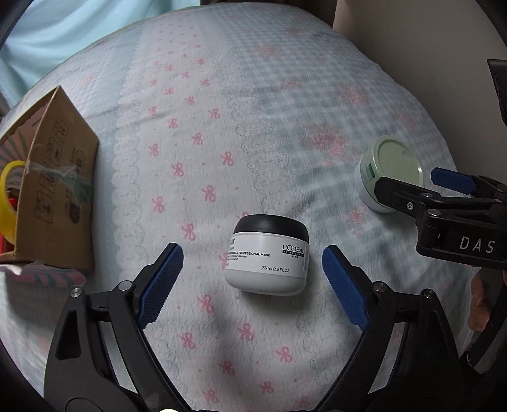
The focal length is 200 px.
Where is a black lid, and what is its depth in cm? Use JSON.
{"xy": [268, 223], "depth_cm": 11.8}
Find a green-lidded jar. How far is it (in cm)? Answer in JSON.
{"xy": [389, 157], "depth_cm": 14.6}
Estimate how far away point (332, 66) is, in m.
0.250
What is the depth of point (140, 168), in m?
0.174
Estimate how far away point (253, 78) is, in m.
0.225
